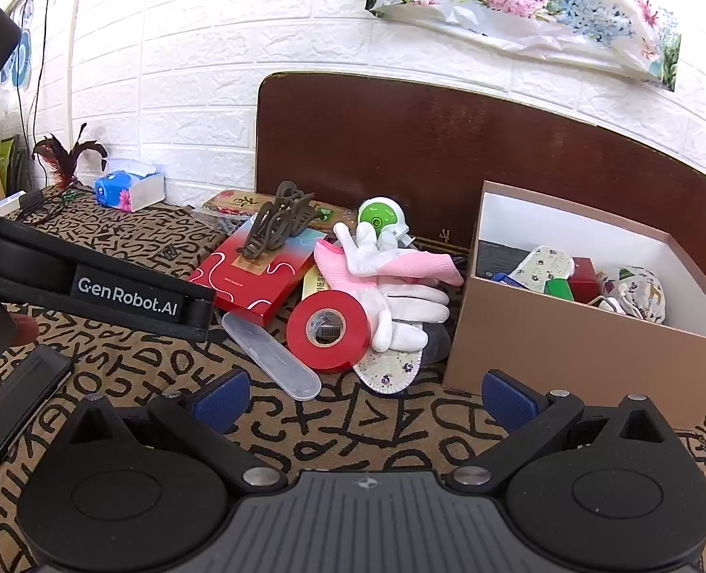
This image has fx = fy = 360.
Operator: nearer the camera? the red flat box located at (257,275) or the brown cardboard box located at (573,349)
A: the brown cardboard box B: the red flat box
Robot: A
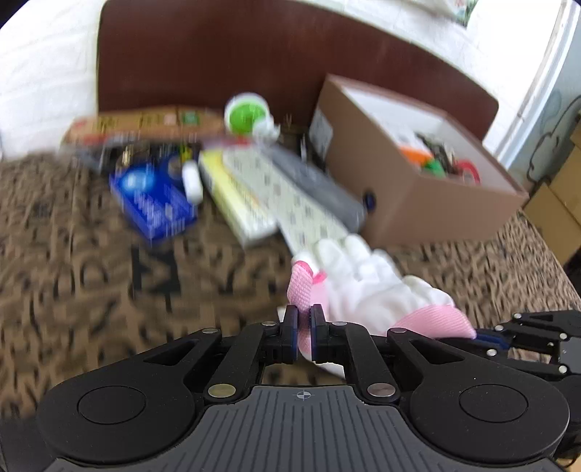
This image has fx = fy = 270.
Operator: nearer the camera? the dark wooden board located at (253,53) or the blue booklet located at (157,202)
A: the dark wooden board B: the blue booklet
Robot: B
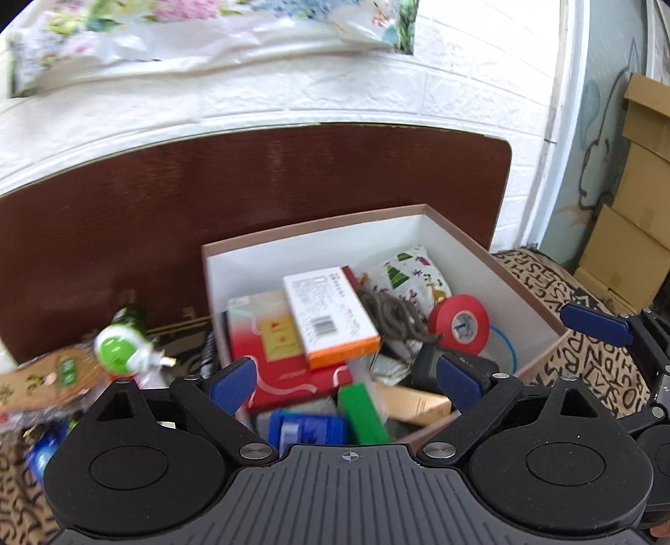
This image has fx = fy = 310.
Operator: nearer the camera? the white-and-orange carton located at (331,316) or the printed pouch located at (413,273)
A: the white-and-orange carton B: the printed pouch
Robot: A
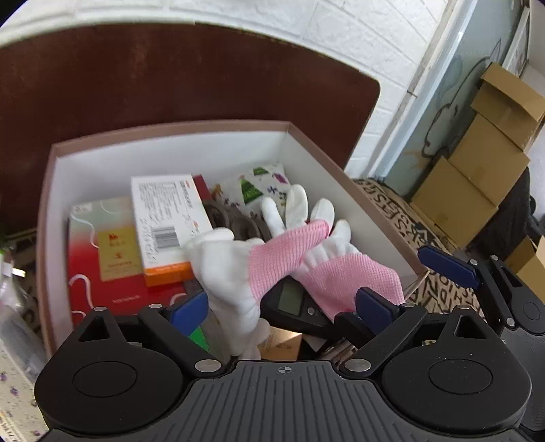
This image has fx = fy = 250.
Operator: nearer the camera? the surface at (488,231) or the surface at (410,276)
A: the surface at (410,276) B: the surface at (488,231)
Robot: A
